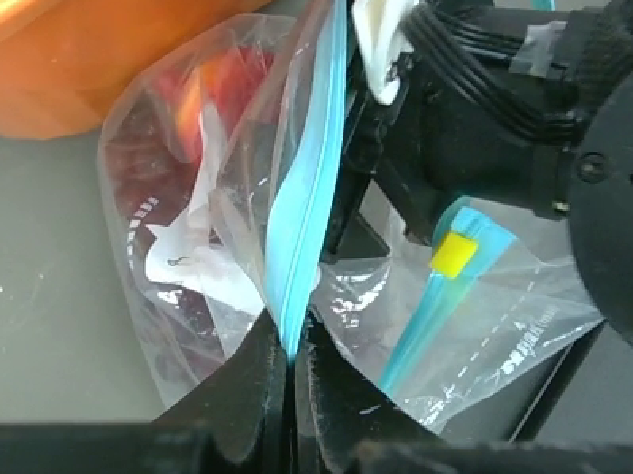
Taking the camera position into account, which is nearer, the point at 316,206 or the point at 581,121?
the point at 316,206

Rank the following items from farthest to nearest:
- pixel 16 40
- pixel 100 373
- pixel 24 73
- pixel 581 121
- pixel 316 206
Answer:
pixel 100 373
pixel 24 73
pixel 16 40
pixel 581 121
pixel 316 206

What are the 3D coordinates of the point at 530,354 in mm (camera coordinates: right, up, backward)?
(109, -60, -319)

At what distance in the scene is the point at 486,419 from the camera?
32.2cm

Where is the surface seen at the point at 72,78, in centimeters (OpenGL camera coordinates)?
(-9.1, 5.9, -22.6)

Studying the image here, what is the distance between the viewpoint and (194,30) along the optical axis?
26.9 centimetres

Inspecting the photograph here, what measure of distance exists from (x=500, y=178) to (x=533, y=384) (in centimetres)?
19.2

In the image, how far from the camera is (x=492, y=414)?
1.059 ft

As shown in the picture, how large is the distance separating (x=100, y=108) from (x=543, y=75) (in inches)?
7.71

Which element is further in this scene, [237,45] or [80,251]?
[80,251]

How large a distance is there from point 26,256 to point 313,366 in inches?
9.73

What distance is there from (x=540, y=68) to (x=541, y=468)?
0.466 feet

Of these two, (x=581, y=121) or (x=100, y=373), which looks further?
(x=100, y=373)

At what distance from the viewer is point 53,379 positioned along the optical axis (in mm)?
301

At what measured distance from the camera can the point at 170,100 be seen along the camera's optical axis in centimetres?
27.8

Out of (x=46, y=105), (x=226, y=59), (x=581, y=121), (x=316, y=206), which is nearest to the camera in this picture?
(x=316, y=206)

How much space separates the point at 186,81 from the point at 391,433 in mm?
227

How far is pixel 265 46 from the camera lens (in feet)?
0.944

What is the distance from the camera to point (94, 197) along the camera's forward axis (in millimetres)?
312

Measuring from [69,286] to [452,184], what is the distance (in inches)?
8.24

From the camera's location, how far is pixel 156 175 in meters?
0.288

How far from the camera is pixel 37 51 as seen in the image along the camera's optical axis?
19.1 centimetres

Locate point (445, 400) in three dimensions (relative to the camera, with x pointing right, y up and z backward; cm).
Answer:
(6.5, -8.2, -31.5)
